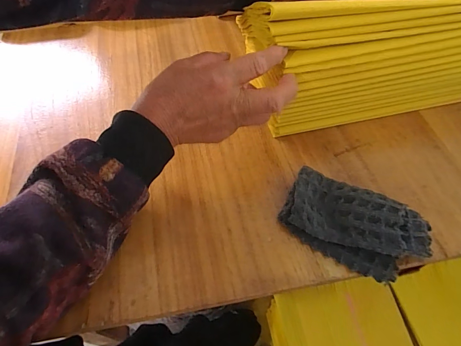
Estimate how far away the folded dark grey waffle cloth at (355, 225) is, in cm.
27.7
